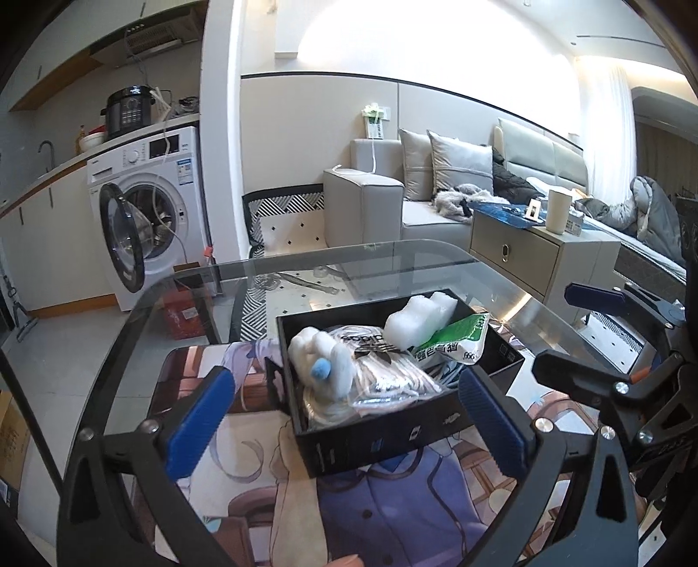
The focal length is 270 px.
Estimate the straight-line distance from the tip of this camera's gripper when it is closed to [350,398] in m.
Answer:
0.037

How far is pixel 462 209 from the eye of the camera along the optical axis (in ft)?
3.826

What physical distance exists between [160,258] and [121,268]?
0.205 metres

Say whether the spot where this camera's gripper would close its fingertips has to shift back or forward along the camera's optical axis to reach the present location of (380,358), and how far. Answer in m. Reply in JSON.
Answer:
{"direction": "forward", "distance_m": 0.057}

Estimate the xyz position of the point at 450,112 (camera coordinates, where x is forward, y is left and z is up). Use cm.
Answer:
(157.7, -77.2, 133.0)

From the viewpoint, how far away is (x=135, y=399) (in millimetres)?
207

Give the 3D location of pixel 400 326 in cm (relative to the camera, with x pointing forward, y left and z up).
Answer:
(20.1, -4.0, -2.8)

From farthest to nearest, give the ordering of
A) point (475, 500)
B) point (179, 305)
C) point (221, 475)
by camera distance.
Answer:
point (179, 305) → point (221, 475) → point (475, 500)

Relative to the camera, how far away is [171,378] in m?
0.242

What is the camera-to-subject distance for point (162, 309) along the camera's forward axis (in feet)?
1.202

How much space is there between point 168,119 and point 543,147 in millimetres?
2913

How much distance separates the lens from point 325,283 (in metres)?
0.472

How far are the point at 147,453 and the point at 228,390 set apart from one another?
0.174ft

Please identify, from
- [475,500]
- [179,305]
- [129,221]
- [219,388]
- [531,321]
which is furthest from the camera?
[129,221]

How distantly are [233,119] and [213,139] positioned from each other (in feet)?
0.780

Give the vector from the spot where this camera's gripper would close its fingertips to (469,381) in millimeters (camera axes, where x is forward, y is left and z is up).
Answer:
(-31, -51, -3)

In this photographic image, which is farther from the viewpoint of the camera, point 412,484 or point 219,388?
point 412,484

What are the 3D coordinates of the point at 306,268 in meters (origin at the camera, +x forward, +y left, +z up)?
(0.525, 0.081, 0.043)

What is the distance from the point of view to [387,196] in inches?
39.34

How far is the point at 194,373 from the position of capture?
254mm

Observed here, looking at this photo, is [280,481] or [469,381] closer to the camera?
[469,381]

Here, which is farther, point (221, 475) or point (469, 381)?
point (221, 475)

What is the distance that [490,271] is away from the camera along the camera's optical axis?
48.3cm

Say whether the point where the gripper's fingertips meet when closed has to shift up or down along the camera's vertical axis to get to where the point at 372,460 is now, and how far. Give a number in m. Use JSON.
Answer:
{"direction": "down", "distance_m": 0.094}

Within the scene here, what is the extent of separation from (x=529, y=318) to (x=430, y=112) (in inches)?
71.58

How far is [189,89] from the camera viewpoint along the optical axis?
99.6 cm

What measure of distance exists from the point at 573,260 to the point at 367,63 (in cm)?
169.0
